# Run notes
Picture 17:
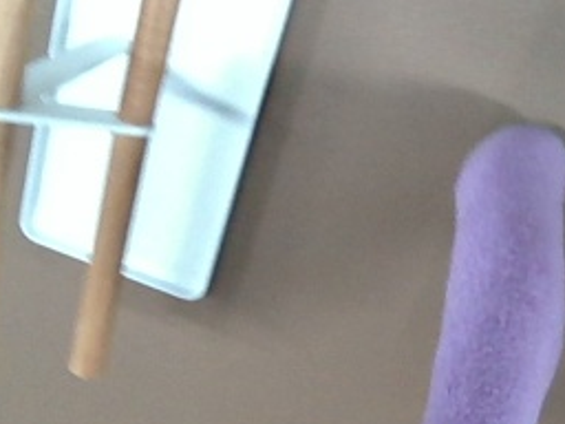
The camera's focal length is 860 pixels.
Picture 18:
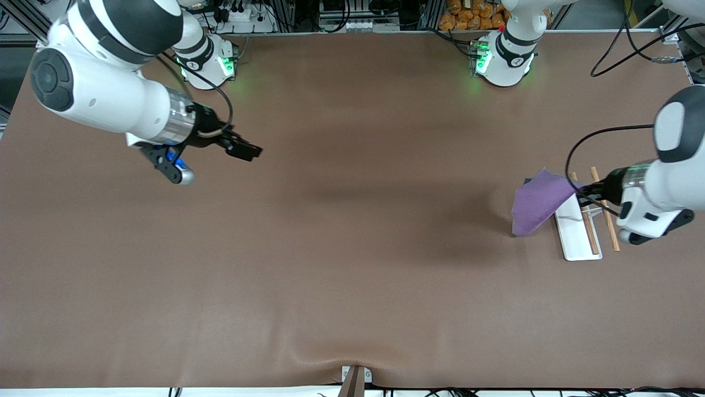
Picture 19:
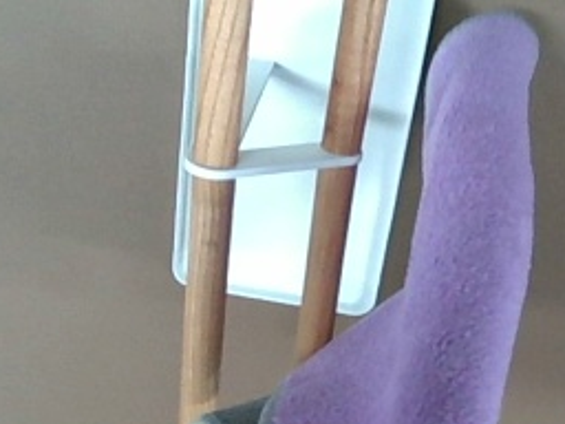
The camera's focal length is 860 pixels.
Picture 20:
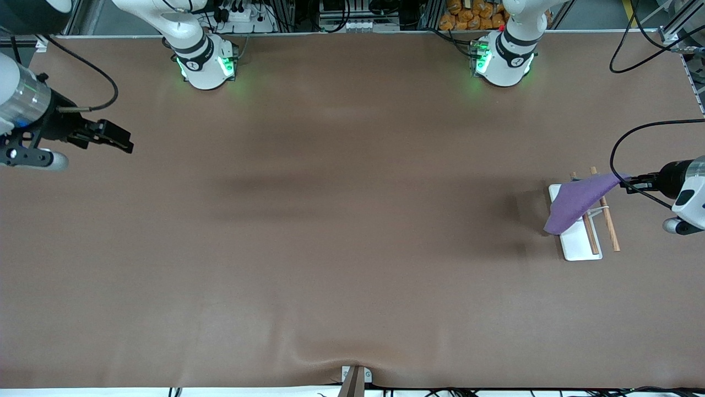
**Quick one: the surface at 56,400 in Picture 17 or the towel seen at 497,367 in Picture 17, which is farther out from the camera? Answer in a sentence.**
The surface at 56,400 in Picture 17, it's more distant.

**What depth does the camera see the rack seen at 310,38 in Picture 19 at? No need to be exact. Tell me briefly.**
Approximately 40 cm.

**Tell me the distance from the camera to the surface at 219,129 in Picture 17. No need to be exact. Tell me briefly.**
44 cm from the camera.

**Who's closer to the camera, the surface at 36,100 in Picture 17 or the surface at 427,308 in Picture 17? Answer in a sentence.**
The surface at 36,100 in Picture 17 is nearer.

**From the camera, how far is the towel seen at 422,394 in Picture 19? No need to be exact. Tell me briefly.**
Depth: 17 cm.

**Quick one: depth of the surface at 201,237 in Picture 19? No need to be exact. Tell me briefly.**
Somewhere near 30 cm.

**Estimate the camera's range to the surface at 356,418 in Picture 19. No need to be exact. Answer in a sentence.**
It's about 19 cm away.

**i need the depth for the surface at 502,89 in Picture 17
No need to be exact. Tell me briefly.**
Roughly 40 cm from the viewpoint.

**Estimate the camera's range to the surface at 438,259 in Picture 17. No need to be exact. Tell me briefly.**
About 44 cm from the camera.

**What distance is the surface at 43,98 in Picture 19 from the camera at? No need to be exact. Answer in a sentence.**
It's roughly 43 cm from the lens.

